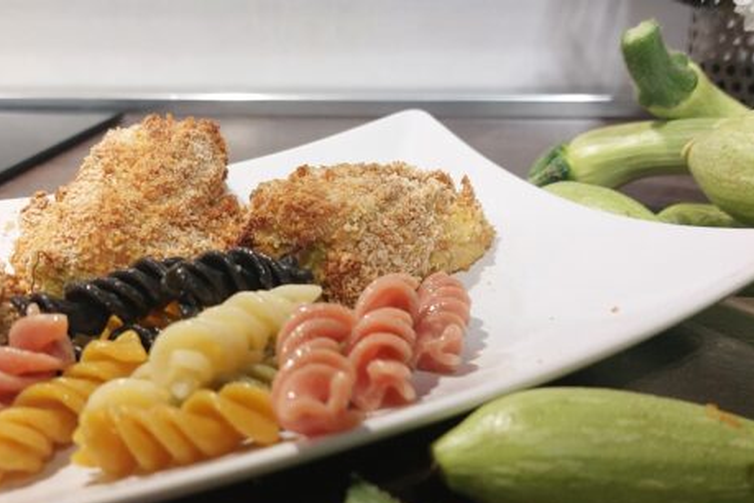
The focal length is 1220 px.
Operator: Estimate the distance from the camera to the yellow fusilli pasta near [170, 426]. Round it.
Robot: 10 inches, roughly.
Operator: Need to know how long the fried breaded cutlet near [367, 222] is before moving on. Round it.
Robot: Best guess, 3 inches.
